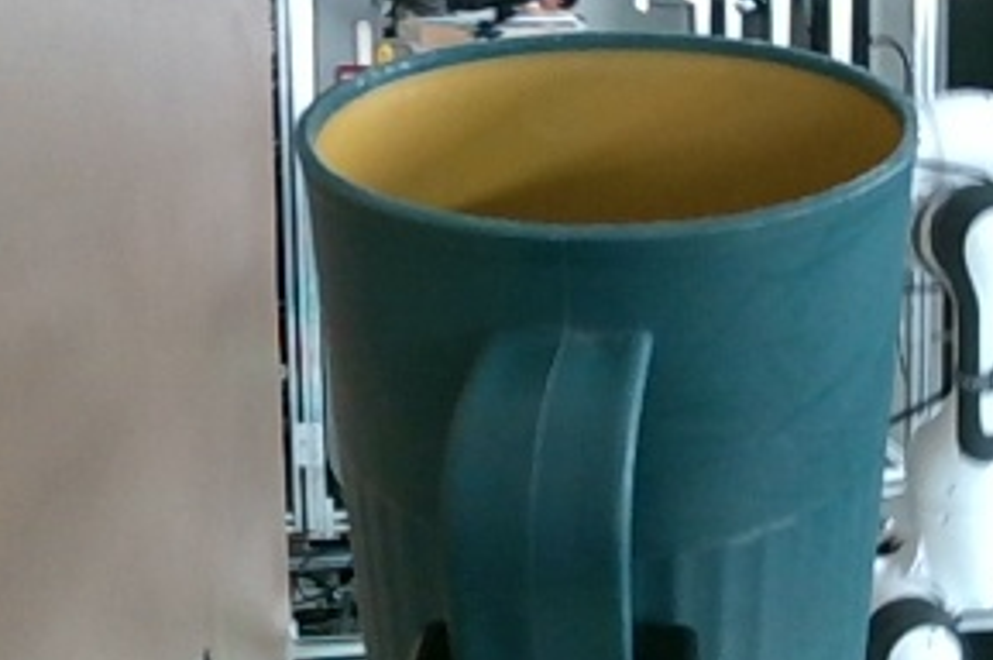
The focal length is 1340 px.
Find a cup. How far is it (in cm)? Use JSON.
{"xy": [609, 252], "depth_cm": 13.6}
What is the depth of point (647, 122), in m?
0.201
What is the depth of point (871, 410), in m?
0.159
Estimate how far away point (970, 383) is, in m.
1.236
